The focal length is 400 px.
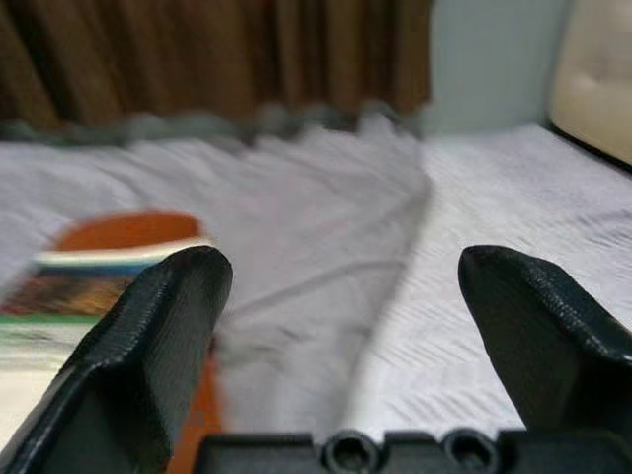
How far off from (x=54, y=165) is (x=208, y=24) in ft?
1.678

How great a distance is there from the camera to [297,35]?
885 mm

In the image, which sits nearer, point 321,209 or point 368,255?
point 368,255

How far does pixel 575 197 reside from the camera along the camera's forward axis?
29.34 inches

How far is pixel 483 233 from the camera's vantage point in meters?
0.674

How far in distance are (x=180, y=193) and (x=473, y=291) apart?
815 mm

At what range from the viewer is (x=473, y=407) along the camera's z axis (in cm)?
40.0

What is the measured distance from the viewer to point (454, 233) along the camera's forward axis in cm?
68.3

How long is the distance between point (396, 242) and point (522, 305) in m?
0.545

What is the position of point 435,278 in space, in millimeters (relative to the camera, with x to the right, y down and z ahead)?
(171, 65, 583)

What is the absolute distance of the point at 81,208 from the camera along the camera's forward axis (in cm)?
79.4

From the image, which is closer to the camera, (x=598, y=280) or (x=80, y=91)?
(x=598, y=280)

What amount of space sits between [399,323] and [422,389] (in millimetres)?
101

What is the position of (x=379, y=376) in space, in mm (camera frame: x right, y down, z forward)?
(67, 156, 437)

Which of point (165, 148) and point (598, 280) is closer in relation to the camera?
point (598, 280)

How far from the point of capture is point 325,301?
1.598 ft

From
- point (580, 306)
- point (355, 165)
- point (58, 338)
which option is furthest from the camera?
point (355, 165)

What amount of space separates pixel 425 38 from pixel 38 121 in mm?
952

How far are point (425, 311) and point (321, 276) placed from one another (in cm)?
14.4

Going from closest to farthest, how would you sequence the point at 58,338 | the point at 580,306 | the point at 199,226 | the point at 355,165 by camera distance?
1. the point at 580,306
2. the point at 58,338
3. the point at 199,226
4. the point at 355,165

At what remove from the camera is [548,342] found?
68mm

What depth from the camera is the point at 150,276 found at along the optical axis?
0.077m

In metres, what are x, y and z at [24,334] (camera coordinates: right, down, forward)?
(-0.245, 0.083, 0.329)
